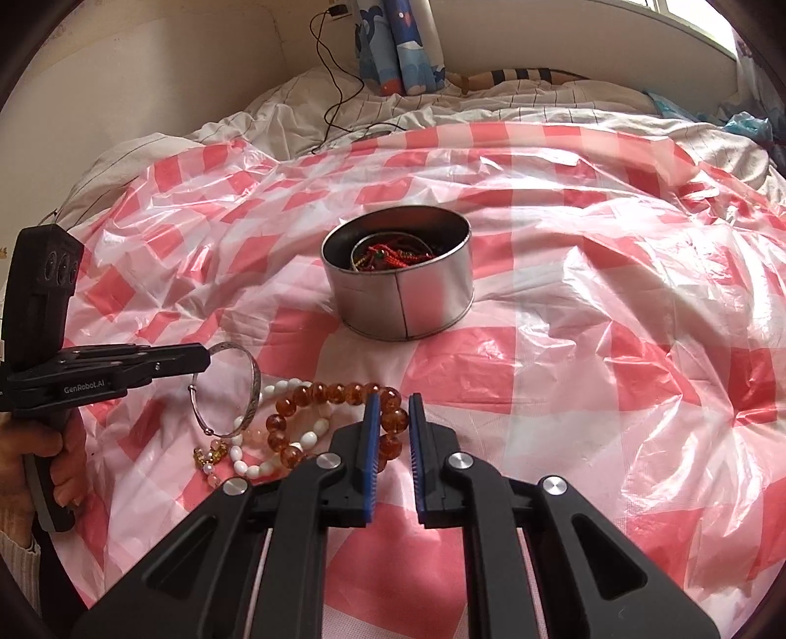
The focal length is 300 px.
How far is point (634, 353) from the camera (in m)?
0.124
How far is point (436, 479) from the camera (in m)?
0.074
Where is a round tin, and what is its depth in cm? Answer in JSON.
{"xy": [413, 303], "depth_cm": 16.6}
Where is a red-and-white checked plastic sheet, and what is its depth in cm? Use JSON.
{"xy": [615, 356], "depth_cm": 12.7}
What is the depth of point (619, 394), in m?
0.114
